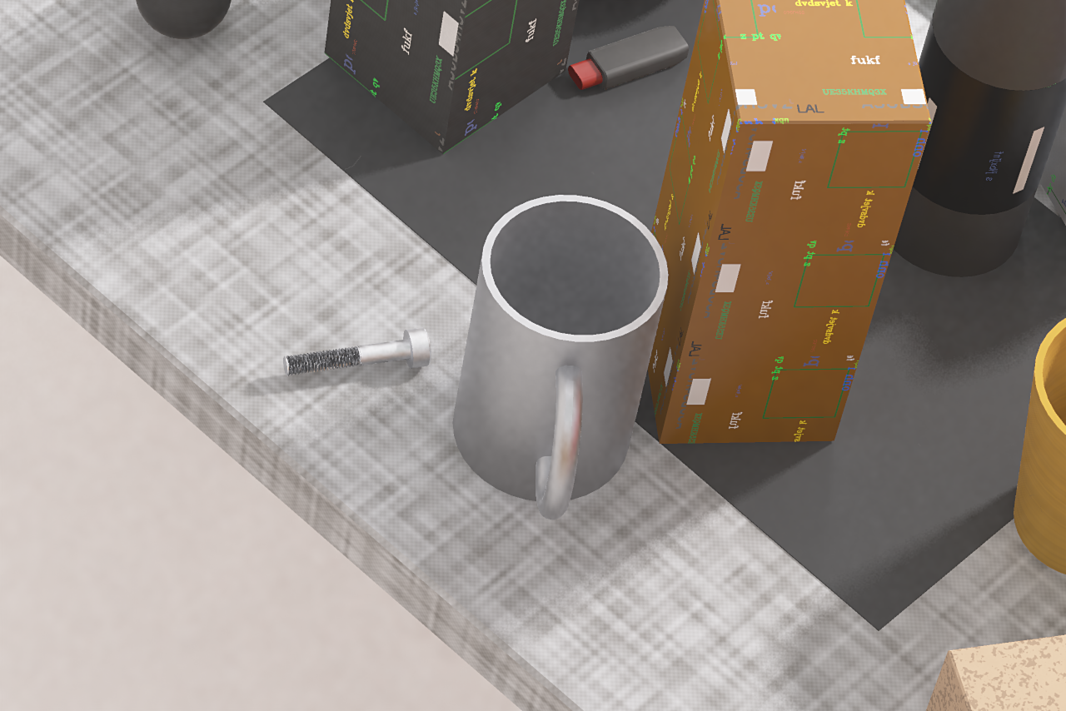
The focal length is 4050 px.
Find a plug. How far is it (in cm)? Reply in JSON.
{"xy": [630, 58], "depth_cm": 167.4}
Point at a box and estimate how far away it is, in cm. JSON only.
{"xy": [781, 214], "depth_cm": 146.1}
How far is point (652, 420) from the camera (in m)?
1.575
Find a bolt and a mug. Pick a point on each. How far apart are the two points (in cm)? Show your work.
Bolt: at (366, 355), depth ≈ 156.4 cm
Mug: at (545, 382), depth ≈ 148.6 cm
Offset across the image ≈ 7.0 cm
Depth offset = 156.4 − 148.6 = 7.8 cm
Distance = √(offset across the image² + depth offset²) = √(7.0² + 7.8²) = 10.5 cm
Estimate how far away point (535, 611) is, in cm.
151.5
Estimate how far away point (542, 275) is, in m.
1.539
